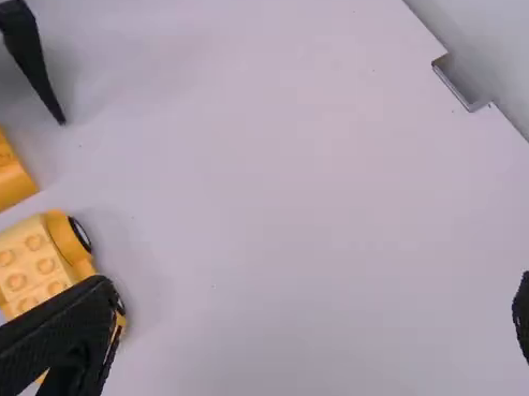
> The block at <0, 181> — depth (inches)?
approximately 10.9 inches
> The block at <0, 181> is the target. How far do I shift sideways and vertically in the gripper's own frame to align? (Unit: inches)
left by 8.3 inches; down by 2.8 inches
